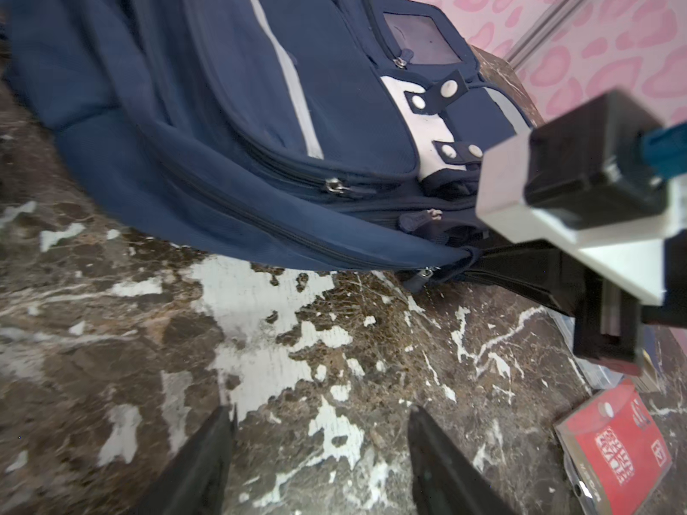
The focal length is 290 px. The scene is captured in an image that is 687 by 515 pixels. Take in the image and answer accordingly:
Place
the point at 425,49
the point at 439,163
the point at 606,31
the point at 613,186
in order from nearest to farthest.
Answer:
the point at 613,186 → the point at 439,163 → the point at 425,49 → the point at 606,31

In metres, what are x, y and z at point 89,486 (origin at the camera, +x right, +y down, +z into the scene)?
(-0.110, 0.093, 0.115)

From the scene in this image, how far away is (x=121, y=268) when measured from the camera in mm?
152

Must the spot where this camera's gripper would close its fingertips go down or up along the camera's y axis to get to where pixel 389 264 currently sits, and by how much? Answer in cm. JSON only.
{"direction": "up", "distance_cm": 4.7}

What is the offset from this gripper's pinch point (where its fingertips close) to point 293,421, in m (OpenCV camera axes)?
(-0.021, 0.039, 0.073)

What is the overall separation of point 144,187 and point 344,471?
0.189m

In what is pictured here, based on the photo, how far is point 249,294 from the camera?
7.18 inches

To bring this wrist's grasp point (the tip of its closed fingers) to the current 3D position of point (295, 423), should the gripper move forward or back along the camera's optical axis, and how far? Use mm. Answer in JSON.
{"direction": "forward", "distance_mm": 73}

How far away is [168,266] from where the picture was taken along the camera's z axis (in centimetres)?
16.4

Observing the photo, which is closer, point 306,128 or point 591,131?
point 591,131

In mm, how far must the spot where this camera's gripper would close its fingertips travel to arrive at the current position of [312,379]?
91

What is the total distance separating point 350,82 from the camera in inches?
9.33

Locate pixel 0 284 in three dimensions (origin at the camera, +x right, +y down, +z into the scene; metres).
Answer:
(-0.166, 0.012, 0.124)

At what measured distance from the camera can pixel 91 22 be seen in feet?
0.460

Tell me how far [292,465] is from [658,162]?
0.191m

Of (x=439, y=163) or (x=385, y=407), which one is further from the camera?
(x=439, y=163)

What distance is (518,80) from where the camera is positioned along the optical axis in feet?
2.124

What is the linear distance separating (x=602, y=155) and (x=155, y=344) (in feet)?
0.650

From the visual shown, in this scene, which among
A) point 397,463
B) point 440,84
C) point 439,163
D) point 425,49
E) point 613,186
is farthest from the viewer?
point 425,49

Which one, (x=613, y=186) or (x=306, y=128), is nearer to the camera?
(x=613, y=186)

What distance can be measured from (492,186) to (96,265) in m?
0.197

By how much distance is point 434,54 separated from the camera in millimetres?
349

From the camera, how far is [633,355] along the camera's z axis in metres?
0.140

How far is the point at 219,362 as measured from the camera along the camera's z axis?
159mm

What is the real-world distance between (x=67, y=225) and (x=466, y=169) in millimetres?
289

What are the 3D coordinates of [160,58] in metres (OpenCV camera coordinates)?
(-0.102, -0.104, 0.151)

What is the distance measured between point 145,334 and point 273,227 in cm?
8.8
